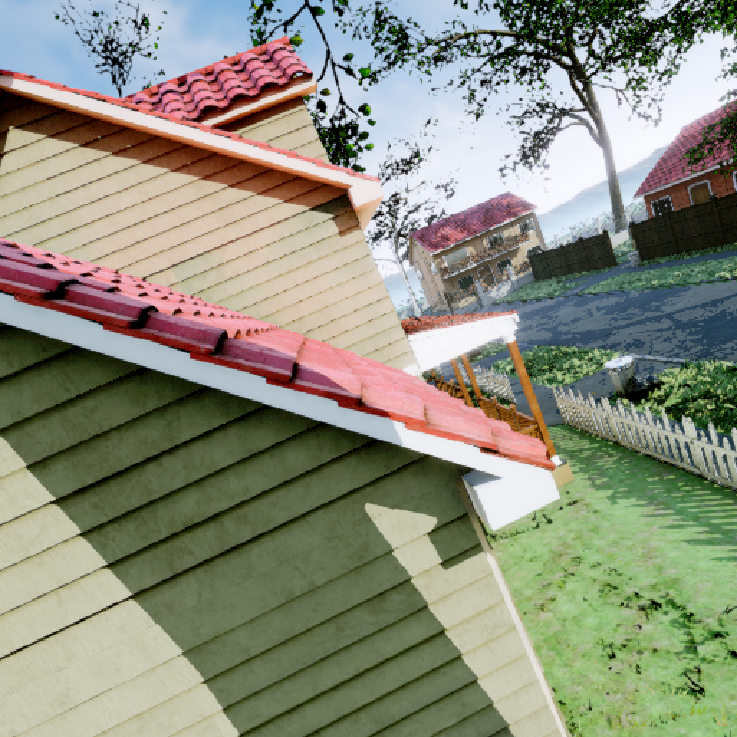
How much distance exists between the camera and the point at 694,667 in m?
4.30

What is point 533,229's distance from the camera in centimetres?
5343

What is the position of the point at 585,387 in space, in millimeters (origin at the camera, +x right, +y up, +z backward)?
(6409, -578, -13251)

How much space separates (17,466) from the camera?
9.00ft

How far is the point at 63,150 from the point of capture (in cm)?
714

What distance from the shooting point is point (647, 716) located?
13.6 feet

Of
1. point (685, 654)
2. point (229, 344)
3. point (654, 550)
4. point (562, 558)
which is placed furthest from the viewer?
point (562, 558)

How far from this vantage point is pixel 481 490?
2798 millimetres

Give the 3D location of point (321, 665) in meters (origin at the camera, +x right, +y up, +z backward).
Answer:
(-0.33, -2.07, -3.08)

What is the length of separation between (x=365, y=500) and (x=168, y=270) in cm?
592

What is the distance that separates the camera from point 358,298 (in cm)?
786

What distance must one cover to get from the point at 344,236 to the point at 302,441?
547 centimetres

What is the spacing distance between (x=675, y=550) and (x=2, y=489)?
7.35 metres

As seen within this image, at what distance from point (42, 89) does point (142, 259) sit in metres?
2.43

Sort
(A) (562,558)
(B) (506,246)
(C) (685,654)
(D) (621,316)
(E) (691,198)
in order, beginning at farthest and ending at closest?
(B) (506,246), (E) (691,198), (D) (621,316), (A) (562,558), (C) (685,654)

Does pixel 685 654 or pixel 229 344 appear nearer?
pixel 229 344

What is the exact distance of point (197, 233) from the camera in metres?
7.46

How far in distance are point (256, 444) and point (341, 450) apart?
533 mm

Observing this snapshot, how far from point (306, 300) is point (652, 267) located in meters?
25.7

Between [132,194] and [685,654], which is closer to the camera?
[685,654]

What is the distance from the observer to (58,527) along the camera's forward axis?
2.81 meters

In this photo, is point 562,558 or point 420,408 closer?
point 420,408

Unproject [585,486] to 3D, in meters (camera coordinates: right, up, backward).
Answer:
(4.09, -2.23, -8.34)
